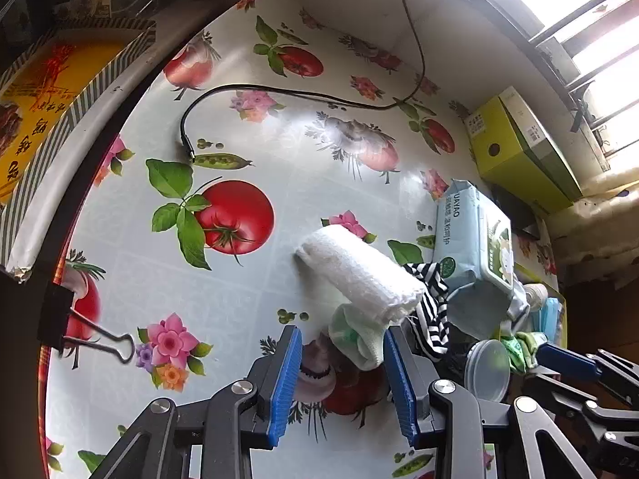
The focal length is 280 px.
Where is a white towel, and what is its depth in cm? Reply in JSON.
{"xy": [376, 285], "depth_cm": 19.2}
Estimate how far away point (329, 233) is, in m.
0.23
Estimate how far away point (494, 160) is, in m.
0.40
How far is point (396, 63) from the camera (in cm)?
40.9
